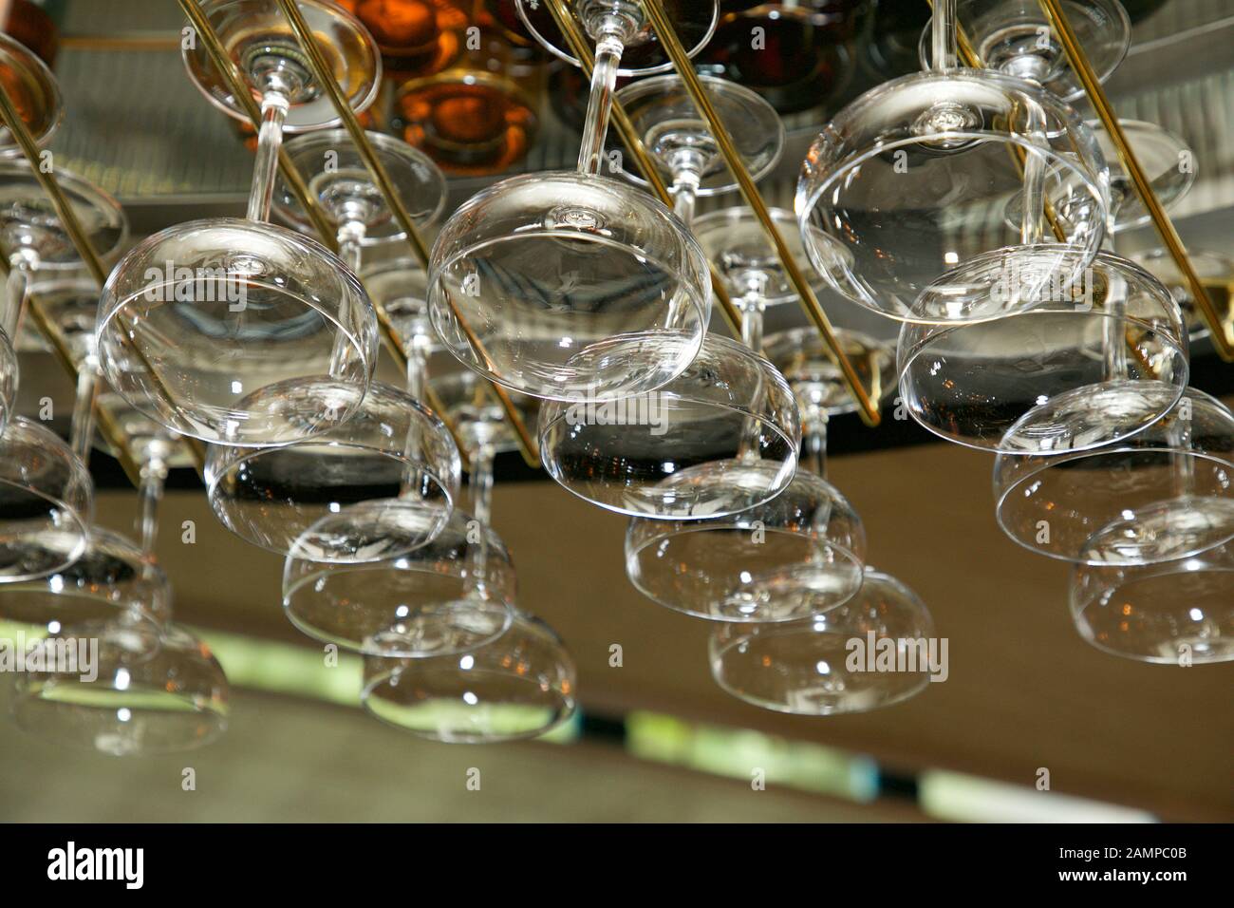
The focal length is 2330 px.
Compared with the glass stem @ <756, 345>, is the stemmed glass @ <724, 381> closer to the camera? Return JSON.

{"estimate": true}

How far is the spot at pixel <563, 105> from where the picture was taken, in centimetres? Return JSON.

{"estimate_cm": 114.6}

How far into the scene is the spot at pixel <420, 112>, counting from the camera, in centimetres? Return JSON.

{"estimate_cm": 112.5}

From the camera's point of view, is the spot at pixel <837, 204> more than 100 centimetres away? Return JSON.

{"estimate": false}

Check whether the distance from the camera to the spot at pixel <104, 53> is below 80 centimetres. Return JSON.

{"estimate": false}

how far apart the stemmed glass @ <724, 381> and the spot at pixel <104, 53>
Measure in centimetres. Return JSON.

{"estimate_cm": 49.1}

